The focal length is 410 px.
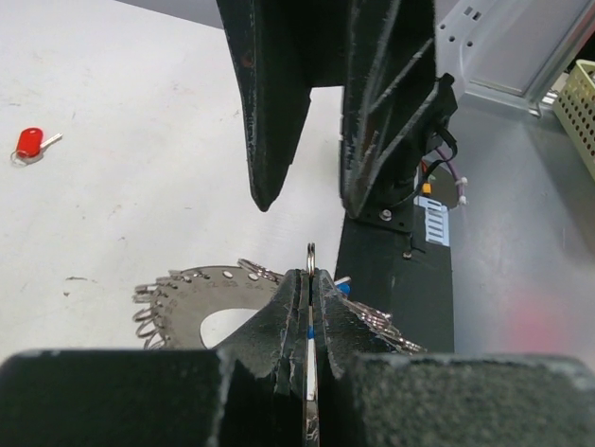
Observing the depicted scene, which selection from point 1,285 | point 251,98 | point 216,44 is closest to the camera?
point 251,98

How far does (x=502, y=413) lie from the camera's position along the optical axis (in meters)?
0.030

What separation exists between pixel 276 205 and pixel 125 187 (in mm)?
161

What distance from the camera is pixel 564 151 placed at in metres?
0.636

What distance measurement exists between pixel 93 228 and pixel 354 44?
0.354 metres

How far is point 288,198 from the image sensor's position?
470 mm

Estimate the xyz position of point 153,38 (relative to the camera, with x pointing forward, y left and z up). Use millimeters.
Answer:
(624, 215, 277)

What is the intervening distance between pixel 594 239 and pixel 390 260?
0.307m

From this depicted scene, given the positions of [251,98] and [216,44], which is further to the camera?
[216,44]

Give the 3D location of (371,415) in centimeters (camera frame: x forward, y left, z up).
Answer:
(3.1, -0.6, -1.5)

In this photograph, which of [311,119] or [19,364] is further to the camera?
[311,119]

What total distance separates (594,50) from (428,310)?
227.1cm

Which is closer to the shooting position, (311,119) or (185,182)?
(185,182)

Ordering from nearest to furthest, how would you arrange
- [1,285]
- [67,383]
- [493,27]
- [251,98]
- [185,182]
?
[67,383], [251,98], [1,285], [493,27], [185,182]

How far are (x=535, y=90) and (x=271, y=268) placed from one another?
58.9 cm

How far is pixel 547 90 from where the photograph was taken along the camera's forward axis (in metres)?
0.684

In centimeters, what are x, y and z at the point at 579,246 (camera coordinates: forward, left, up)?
(51.1, -36.5, -3.0)

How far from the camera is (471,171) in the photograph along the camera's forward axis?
1.858 ft

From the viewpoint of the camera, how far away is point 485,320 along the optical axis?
42.0 cm

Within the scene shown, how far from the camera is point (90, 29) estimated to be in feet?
2.001

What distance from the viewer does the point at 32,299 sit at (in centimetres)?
35.2

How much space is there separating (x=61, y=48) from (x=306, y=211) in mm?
416

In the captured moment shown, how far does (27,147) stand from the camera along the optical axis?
1.461 feet
